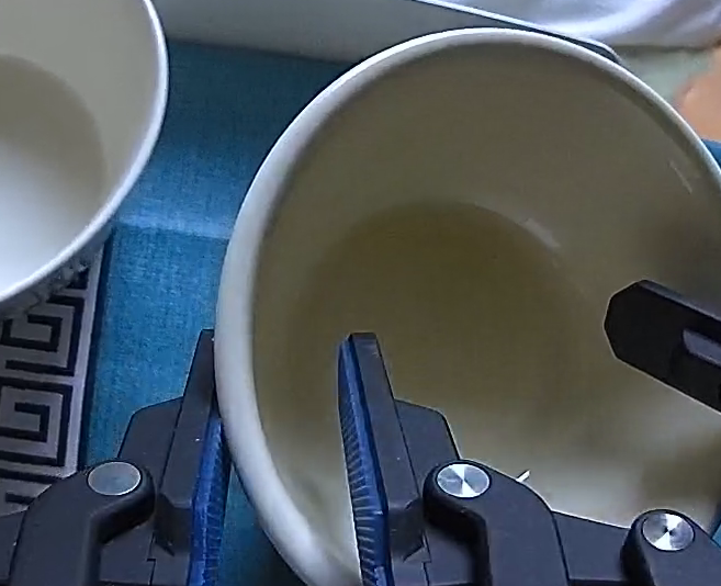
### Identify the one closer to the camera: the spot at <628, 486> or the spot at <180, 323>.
spot at <628, 486>

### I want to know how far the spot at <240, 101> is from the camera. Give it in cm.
19.4

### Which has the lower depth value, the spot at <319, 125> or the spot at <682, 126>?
spot at <319, 125>

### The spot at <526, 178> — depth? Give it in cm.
15.4

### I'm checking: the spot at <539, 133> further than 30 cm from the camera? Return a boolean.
false

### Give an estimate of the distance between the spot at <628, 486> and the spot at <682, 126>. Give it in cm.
7.9

